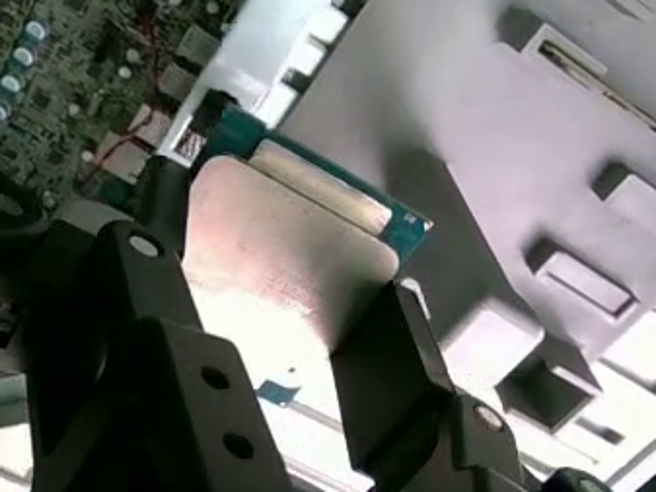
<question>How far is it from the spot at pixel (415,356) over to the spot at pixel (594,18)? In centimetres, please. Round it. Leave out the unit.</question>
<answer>26</answer>
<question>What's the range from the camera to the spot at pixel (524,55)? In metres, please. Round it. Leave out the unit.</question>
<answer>0.34</answer>
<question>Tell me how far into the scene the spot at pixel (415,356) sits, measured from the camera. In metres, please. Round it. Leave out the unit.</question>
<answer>0.14</answer>
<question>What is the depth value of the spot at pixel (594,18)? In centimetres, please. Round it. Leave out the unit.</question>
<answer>36</answer>
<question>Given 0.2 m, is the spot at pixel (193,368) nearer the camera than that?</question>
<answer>Yes</answer>
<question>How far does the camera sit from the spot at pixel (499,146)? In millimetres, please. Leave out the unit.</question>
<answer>379</answer>
